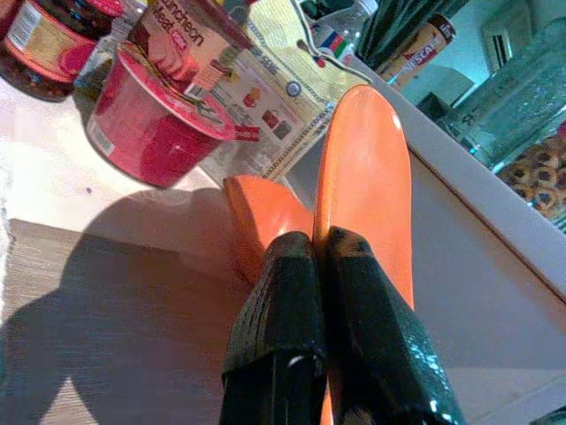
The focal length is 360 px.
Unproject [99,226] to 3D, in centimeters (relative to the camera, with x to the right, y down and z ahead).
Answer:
(-13.8, 1.2, 26.5)

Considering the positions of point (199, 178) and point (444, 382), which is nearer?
point (444, 382)

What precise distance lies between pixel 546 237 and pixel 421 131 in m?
0.176

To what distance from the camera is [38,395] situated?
6.34 inches

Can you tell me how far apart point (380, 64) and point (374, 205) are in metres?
0.435

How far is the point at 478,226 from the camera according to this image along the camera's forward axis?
0.395m

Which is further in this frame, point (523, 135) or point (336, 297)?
point (523, 135)

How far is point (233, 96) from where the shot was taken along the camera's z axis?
0.425 meters

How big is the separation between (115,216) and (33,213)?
0.062 meters

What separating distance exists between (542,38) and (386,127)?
0.516 meters

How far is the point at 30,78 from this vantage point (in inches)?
12.08

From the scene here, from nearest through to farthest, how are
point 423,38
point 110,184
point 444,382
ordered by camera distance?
point 444,382
point 110,184
point 423,38

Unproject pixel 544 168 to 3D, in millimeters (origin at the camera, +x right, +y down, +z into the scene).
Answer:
(339, -53, 471)

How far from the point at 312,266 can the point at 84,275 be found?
0.202 metres

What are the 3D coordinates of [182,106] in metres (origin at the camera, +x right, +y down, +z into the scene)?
(-0.093, -0.092, 0.324)

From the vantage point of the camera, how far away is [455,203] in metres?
0.415

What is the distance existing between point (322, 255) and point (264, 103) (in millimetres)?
354

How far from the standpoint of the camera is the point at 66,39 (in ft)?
0.976

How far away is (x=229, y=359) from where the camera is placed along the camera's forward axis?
2.52 inches

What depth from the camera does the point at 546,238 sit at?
12.99 inches

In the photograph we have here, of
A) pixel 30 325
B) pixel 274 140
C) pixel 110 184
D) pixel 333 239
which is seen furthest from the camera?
pixel 274 140

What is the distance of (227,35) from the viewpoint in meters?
0.319

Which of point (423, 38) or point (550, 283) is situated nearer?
point (550, 283)
